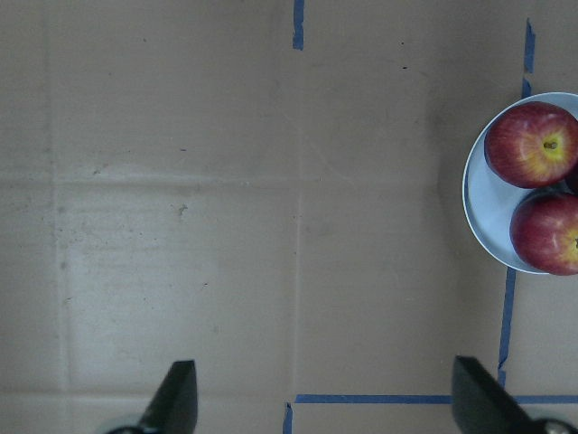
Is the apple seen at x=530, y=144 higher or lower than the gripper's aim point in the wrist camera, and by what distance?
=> up: 0.103 m
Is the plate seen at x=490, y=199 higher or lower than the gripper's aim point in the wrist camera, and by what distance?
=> up: 0.051 m
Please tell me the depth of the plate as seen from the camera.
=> 0.433 m
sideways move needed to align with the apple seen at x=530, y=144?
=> right: 0.197 m
